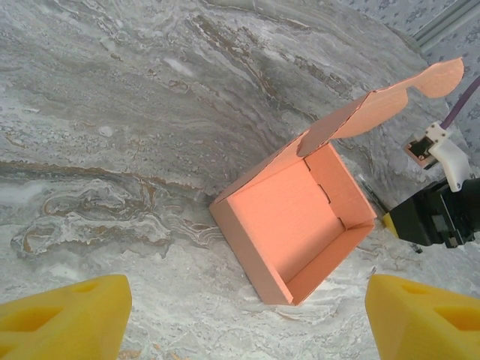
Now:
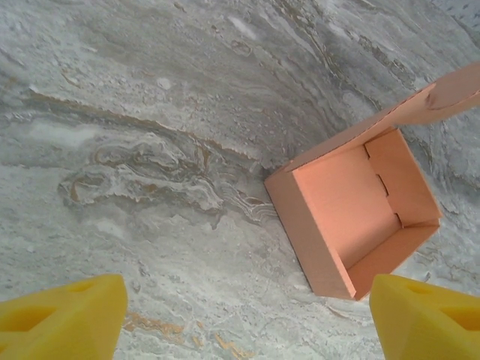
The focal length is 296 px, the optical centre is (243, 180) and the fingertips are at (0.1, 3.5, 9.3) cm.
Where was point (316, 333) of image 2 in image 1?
[268, 338]
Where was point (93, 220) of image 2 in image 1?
[47, 267]
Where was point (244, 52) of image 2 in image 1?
[181, 89]
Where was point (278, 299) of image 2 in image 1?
[230, 313]
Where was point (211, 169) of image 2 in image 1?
[157, 204]
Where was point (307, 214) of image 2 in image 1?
[244, 235]
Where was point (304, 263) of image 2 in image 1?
[251, 277]
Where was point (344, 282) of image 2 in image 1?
[282, 291]
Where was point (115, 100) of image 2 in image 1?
[59, 154]
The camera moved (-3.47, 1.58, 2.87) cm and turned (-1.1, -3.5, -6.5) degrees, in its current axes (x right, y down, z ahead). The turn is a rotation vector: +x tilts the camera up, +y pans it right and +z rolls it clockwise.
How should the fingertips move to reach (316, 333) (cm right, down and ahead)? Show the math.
Same point in image 1: (268, 338)
Lens distortion: small
With the camera's turn undone = (268, 338) rotated by (1.1, 3.5, 6.5) degrees = (268, 334)
Parallax in x = 268 - 316 = -48 px
Pixels from centre = 268 - 243 = 25 px
Depth = (focal length * move right - pixels from centre * move ahead) / parallax = (296 * (-3.47) - 25 * 2.87) / (-48) = (-1027.12 - 71.75) / (-48) = -1098.87 / (-48) = 22.9 cm
Right of the camera: about 5.7 cm
Down from the camera: about 12.0 cm
From the fingertips = (right, down, depth) - fingertips = (5.7, 12.0, 22.9) - (0.1, 3.5, 9.3) = (5.6, 8.5, 13.6) cm
Between the fingers? no
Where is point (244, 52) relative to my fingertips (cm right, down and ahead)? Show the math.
Same point in image 1: (181, 89)
Lens distortion: small
With the camera's turn undone = (181, 89) rotated by (1.1, 3.5, 6.5) degrees = (210, 78)
Parallax in x = 210 - 244 = -34 px
Pixels from centre = 210 - 243 = -33 px
Depth = (focal length * move right - pixels from centre * move ahead) / parallax = (296 * (-3.47) - (-33) * 2.87) / (-34) = (-1027.12 - (-94.71)) / (-34) = -932.41 / (-34) = 27.4 cm
Right of the camera = (x - centre x) * depth / focal length = (244 - 243) * 27.4 / 296 = 0.1 cm
Down from the camera = (y - centre y) * depth / focal length = (52 - 180) * 27.4 / 296 = -11.8 cm
From the fingertips = (right, down, depth) - fingertips = (0.1, -11.8, 27.4) - (0.1, 3.5, 9.3) = (0.0, -15.3, 18.1) cm
Between the fingers? no
